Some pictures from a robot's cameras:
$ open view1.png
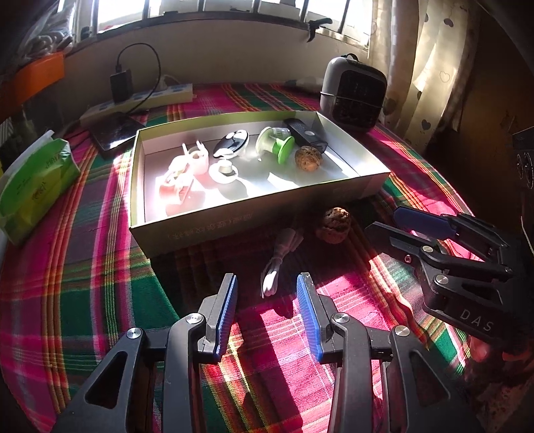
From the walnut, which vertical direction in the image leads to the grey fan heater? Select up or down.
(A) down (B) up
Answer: (B) up
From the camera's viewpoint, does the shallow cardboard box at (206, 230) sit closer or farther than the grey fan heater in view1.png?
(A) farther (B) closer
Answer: (B) closer
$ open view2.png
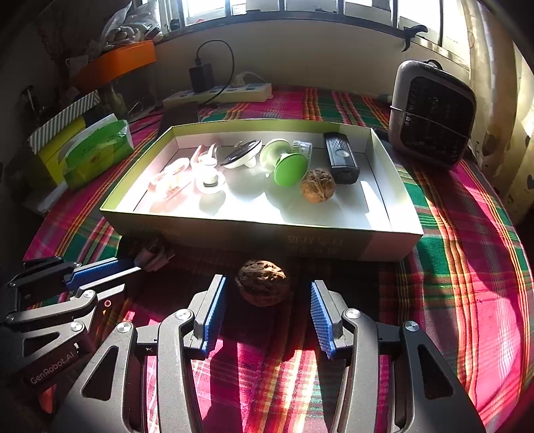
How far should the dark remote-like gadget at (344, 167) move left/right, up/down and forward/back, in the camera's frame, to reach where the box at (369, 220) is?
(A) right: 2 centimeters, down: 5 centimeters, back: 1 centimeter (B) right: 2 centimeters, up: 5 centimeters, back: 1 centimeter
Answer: (A) right: 2 centimeters, down: 5 centimeters, back: 1 centimeter
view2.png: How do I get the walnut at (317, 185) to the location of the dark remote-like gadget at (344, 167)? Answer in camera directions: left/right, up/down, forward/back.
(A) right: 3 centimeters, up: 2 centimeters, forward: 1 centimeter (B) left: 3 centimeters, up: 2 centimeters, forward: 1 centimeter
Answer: (A) right: 3 centimeters, up: 2 centimeters, forward: 1 centimeter
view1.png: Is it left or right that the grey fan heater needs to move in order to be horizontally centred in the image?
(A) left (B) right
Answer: (A) left
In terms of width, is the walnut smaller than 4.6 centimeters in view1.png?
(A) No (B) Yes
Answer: (B) Yes
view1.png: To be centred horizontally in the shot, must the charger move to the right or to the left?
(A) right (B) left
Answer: (A) right
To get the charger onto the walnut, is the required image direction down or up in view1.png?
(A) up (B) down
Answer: (B) down
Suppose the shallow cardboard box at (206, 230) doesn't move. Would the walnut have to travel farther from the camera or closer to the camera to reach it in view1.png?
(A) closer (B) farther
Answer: (A) closer
